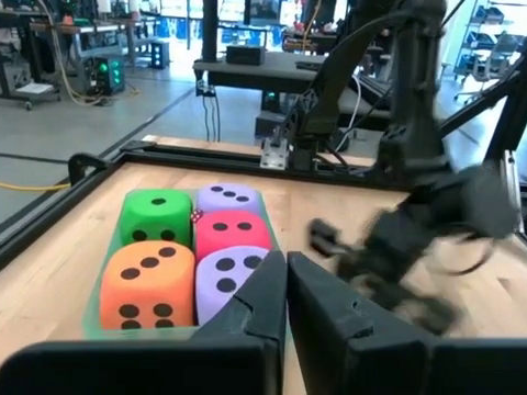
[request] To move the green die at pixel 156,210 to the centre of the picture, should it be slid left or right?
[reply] right
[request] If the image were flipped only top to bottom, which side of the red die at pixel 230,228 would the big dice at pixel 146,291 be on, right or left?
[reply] left
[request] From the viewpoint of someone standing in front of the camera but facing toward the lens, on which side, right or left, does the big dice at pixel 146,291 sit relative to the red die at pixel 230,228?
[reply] right
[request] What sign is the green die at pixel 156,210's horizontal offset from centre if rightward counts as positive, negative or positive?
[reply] negative
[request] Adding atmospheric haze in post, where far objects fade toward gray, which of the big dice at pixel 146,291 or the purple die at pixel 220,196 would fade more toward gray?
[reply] the purple die
